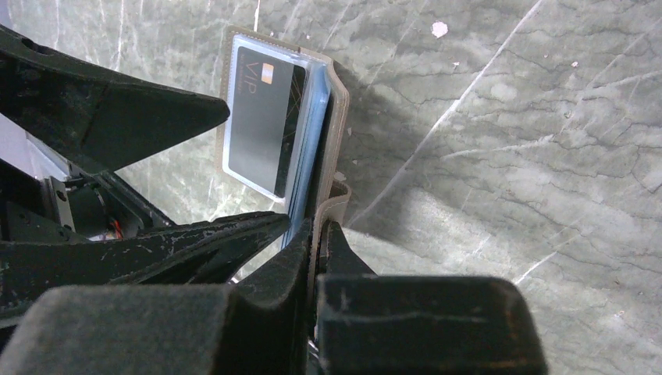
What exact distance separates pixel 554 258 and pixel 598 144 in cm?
5.1

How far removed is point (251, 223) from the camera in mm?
132

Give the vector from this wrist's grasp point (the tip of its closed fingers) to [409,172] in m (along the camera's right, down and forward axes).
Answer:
(0.043, -0.026, 0.027)

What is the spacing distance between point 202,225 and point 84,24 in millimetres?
364

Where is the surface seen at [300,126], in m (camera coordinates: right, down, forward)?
(-0.021, -0.035, 0.200)

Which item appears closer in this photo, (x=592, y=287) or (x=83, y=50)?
(x=592, y=287)

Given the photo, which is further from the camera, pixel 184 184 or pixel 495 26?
pixel 184 184

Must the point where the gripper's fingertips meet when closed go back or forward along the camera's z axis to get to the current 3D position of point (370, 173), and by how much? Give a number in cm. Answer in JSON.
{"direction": "forward", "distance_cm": 4.2}

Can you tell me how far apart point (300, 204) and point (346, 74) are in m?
0.080

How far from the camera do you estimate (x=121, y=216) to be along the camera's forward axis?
39.3cm

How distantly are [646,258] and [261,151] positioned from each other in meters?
0.199

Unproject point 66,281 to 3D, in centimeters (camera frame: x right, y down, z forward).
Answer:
(-6.7, 2.4, 8.3)

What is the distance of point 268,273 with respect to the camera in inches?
3.49

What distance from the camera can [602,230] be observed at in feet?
0.438

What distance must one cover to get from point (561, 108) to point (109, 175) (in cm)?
45.1

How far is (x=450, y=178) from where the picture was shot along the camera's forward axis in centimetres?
16.5

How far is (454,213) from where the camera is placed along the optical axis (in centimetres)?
16.8

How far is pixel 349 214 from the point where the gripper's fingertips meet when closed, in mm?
59

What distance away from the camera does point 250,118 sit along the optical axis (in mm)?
220

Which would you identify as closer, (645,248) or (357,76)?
(645,248)

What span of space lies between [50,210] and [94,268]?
91mm

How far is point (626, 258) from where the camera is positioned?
0.131m

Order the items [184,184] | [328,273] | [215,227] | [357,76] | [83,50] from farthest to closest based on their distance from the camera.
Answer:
[83,50]
[184,184]
[357,76]
[215,227]
[328,273]

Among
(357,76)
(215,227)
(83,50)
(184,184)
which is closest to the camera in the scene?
(215,227)

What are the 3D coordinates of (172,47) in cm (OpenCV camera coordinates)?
(-13.2, -11.1, 27.0)

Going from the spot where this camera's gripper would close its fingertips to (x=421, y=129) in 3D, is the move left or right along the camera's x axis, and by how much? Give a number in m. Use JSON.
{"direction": "right", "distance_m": 0.048}

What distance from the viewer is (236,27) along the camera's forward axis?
222 mm
